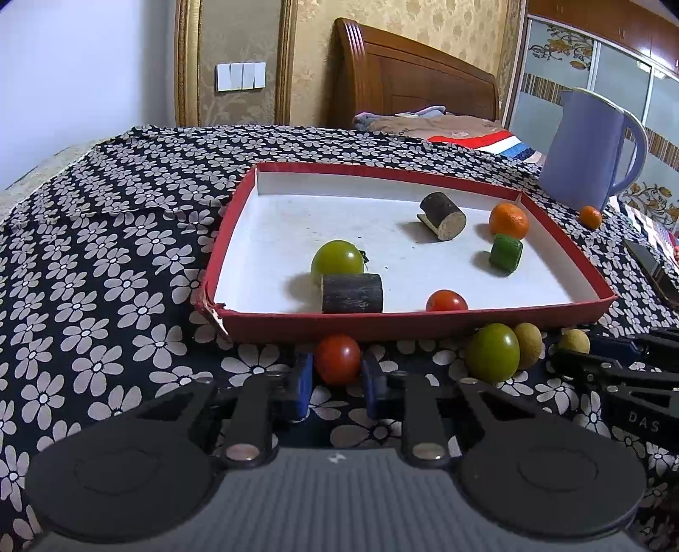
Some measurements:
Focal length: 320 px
Passing an item from the spot of the red tomato at 338,353 to the spot of the green tomato at 493,353, which image direction does it move: left or right? -> right
Which would survive longer if the image were gradually cropped from the left: the green tomato at 493,353 or the red tomato at 338,353? -> the green tomato
